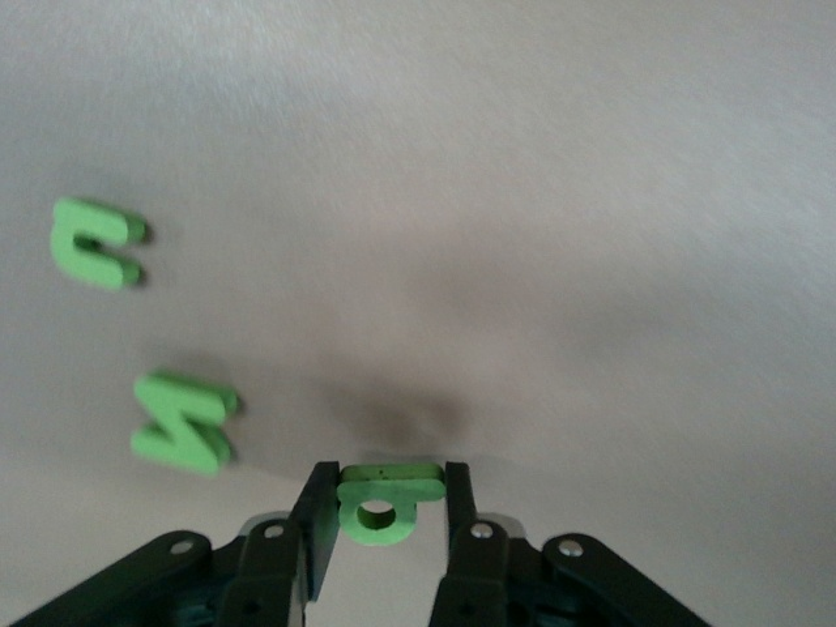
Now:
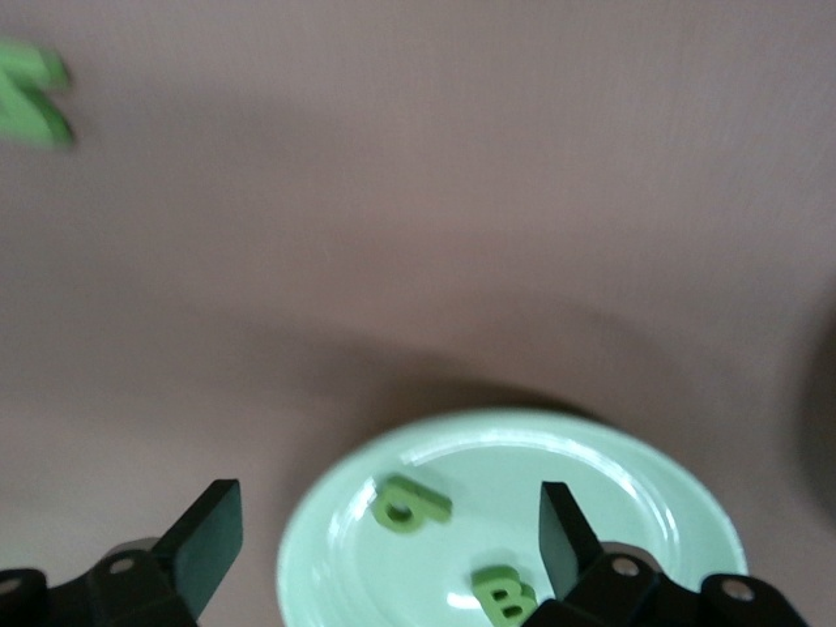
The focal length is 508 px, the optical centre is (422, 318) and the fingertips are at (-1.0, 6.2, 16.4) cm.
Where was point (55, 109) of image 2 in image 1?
[222, 434]
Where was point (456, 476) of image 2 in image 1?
out of view
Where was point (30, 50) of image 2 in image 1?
[213, 397]
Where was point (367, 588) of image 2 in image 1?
out of view
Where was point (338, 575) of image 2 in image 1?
out of view
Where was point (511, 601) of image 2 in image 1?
out of view
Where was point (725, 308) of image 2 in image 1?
out of view
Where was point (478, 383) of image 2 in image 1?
out of view
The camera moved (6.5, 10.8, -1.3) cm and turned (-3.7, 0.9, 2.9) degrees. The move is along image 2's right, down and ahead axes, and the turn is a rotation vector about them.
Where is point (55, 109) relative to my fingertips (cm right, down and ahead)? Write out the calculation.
Match in image 1: (222, 434)
Lens distortion: small
Without the rotation = (222, 434) rotated by (3.7, -0.9, -2.9) degrees = (221, 411)
Disparity in y = 411 - 109 = 302 px
Pixels from centre = 411 - 318 = 93 px
Depth = (focal length × move down - pixels from centre × move ahead) / disparity = (508 × 10.8 - 93 × (-1.3)) / 302 = (5486.4 - (-120.9)) / 302 = 5607.3 / 302 = 18.6 cm
Right of the camera ≈ -13.6 cm
Down from the camera ≈ -7.8 cm
From the fingertips = (right, down, depth) - fingertips = (-13.6, -7.8, 18.6) - (-1.0, 6.2, 16.4) = (-12.6, -14.0, 2.2) cm
Between the fingers? no
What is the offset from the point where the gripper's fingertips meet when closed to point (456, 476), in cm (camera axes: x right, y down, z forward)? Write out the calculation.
Match in image 1: out of view, so can't triangulate
Depth ≈ 22.2 cm
Right of the camera = (x - centre x) × depth / focal length = (456 - 422) × 22.2 / 508 = 1.5 cm
Down from the camera = (y - centre y) × depth / focal length = (476 - 318) × 22.2 / 508 = 6.9 cm
From the fingertips = (right, down, depth) - fingertips = (1.5, 6.9, 22.2) - (-1.0, 6.2, 16.4) = (2.5, 0.7, 5.8) cm
Between the fingers? no
